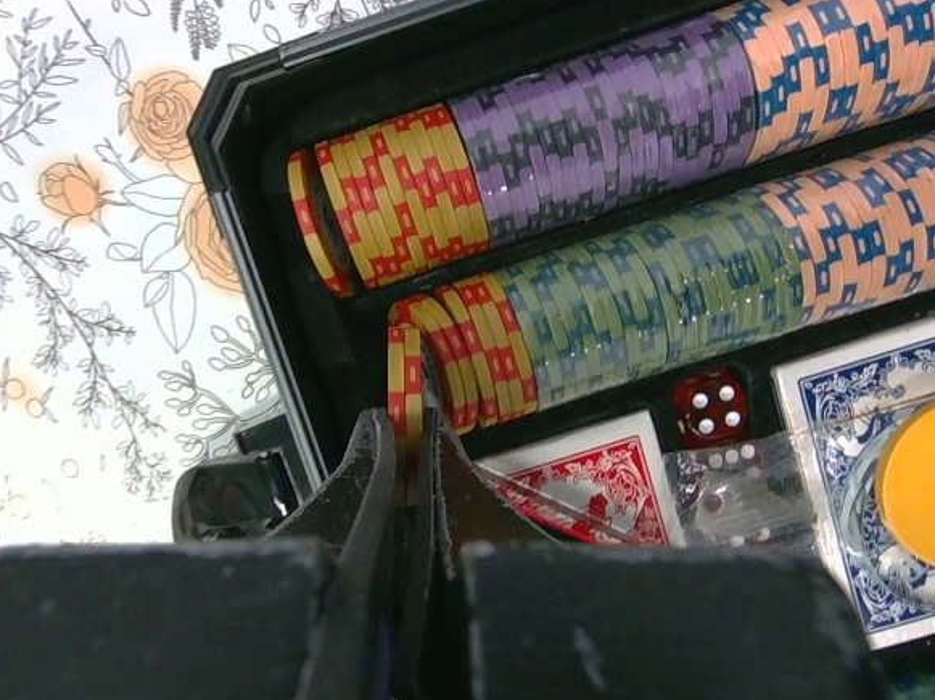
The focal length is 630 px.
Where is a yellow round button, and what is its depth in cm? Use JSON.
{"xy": [905, 486], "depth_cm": 16.3}
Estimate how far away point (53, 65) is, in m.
0.192
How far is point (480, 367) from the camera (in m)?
0.154
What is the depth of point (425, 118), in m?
0.152
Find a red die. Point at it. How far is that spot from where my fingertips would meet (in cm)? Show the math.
Where the fingertips would meet: at (408, 426), depth: about 14.9 cm
Red die: at (712, 404), depth: about 17.6 cm
Ahead = object depth - fingertip depth = 17.6 - 14.9 = 2.7 cm
Right of the fingertips: about 8.5 cm
Down from the fingertips: about -0.3 cm
Distance = sqrt(ahead^2 + right^2 + down^2) = sqrt(2.7^2 + 8.5^2 + (-0.3)^2) = 8.9 cm
